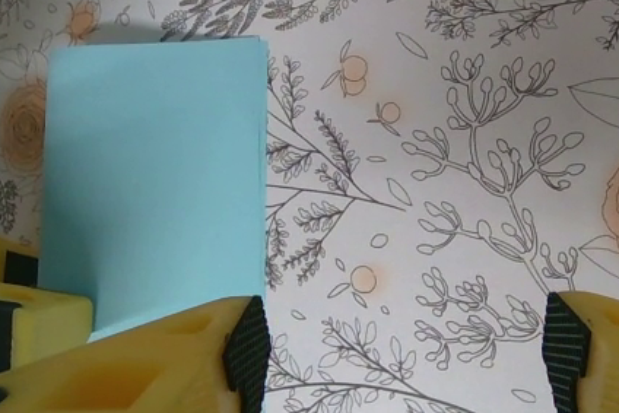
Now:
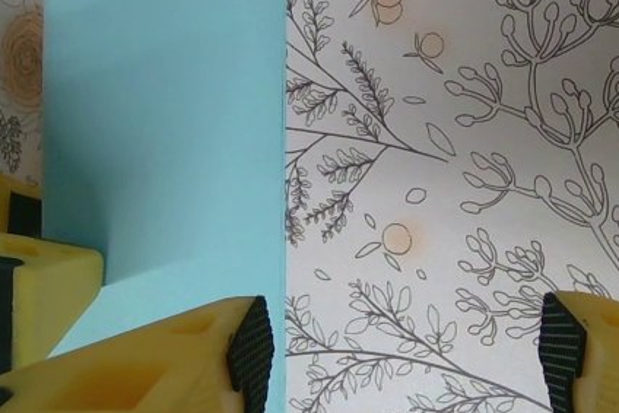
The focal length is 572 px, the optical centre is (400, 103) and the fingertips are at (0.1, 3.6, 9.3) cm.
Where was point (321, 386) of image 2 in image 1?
out of view
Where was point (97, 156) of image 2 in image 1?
[93, 215]
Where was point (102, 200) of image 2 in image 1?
[93, 254]
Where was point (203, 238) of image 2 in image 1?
[190, 286]
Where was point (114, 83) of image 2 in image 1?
[111, 148]
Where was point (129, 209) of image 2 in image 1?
[121, 262]
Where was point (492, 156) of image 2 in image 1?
[442, 205]
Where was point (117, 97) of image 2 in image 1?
[113, 160]
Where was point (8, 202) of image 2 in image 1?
[4, 259]
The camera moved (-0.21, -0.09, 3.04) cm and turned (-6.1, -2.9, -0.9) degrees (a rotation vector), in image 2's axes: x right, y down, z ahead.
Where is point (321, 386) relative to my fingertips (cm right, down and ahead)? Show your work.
Same point in image 1: out of view, so can't triangulate
Depth by eye ≈ 17.0 cm
Right of the camera = (x - centre x) * depth / focal length = (321 - 400) * 17.0 / 572 = -2.3 cm
Down from the camera = (y - centre y) * depth / focal length = (386 - 103) * 17.0 / 572 = 8.4 cm
From the fingertips = (right, down, depth) - fingertips = (-2.3, 8.4, 17.0) - (0.1, 3.6, 9.3) = (-2.4, 4.8, 7.7) cm
Between the fingers? no
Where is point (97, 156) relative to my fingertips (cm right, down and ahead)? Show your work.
Same point in image 1: (93, 215)
Lens distortion: small
Corrected for the turn = (93, 215) rotated by (6.1, 2.9, 0.9) degrees = (132, 146)
Shift in x = 132 - 97 = 35 px
Pixels from centre = 132 - 400 = -268 px
Depth = (focal length * move right - pixels from centre * move ahead) / shift = (572 * (-0.21) - (-268) * 3.04) / 35 = (-120.12 - (-814.72)) / 35 = 694.6 / 35 = 19.8 cm
Right of the camera = (x - centre x) * depth / focal length = (97 - 400) * 19.8 / 572 = -10.5 cm
Down from the camera = (y - centre y) * depth / focal length = (156 - 103) * 19.8 / 572 = 1.8 cm
From the fingertips = (right, down, depth) - fingertips = (-10.5, 1.8, 19.8) - (0.1, 3.6, 9.3) = (-10.6, -1.8, 10.5) cm
Between the fingers? no
